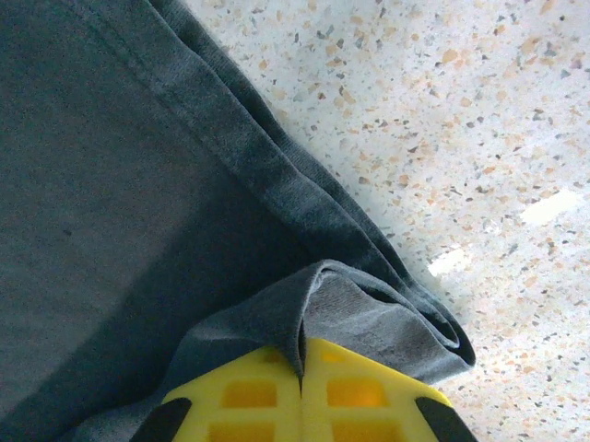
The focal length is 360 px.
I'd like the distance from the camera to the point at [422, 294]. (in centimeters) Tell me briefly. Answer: The range from the camera to the point at [422, 294] is 14.2 centimeters.
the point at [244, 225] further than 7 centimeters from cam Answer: Yes
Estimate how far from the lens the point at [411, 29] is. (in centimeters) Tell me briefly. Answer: The distance between the lens and the point at [411, 29] is 10.5 centimeters.
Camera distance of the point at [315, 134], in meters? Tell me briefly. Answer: In camera coordinates, the point at [315, 134] has a depth of 0.124 meters.
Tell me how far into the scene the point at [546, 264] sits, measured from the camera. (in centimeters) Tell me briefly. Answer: The point at [546, 264] has a depth from the camera of 13.2 centimeters.
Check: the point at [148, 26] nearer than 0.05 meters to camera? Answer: No
